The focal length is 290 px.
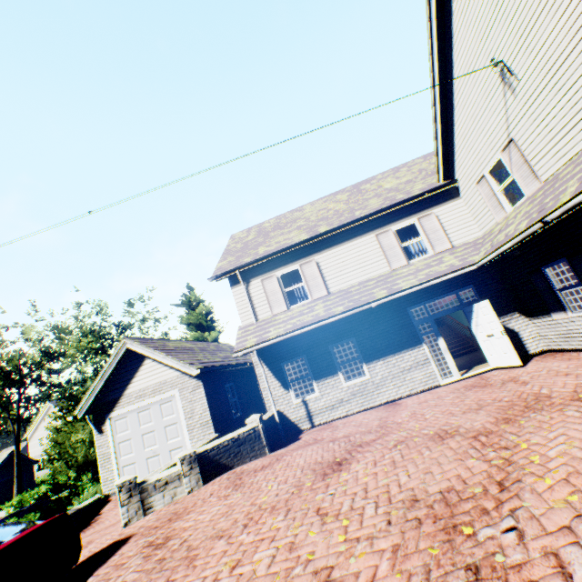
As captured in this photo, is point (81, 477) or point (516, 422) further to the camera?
point (81, 477)

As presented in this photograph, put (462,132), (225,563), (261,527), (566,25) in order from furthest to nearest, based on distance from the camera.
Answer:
(462,132), (566,25), (261,527), (225,563)

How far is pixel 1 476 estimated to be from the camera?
32.3 metres

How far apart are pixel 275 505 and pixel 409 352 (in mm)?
7647

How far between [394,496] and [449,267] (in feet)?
27.1

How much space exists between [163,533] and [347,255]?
9.96 m

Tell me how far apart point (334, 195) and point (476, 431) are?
14605 mm

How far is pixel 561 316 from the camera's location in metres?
8.70

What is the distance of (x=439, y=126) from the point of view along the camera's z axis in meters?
10.4

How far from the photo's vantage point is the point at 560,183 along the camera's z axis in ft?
21.4

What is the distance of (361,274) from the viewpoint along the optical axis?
11.6 m

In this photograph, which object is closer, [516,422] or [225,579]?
[225,579]

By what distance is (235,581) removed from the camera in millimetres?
3270

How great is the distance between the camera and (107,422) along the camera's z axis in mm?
12375

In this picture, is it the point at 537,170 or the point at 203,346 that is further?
the point at 203,346

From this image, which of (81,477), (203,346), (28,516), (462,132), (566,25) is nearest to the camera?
(566,25)

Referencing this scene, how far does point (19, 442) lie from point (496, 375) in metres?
38.9

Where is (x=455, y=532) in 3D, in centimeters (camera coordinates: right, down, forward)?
(159, 234, 282)

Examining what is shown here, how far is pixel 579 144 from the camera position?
6367 millimetres

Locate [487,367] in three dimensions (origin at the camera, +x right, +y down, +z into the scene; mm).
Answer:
(6929, 2705, 10242)

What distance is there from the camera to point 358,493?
4.21 metres

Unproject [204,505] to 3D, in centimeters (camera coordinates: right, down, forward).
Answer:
(-179, 441, 599)

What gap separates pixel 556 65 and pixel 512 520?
339 inches
